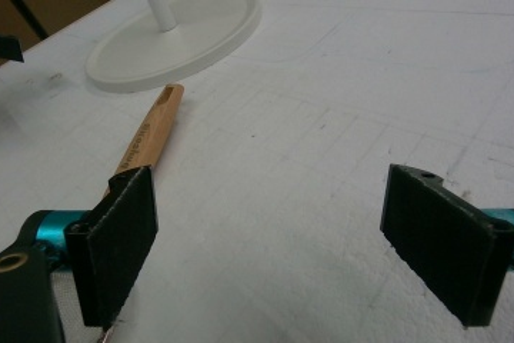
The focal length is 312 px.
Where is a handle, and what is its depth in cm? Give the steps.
Pixel: (149, 132)
Edge pixels: (140, 124), (167, 139)
Size in the image = sqrt((167 - 140)**2 + (139 - 124)**2) = 31 px
True size ~ 2.2 cm
Distance = focal length * true size / size in the image = 312 * 2.2 / 31 = 22.1 cm
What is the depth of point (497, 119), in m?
0.153
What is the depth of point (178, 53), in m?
0.298
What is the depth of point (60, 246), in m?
0.073
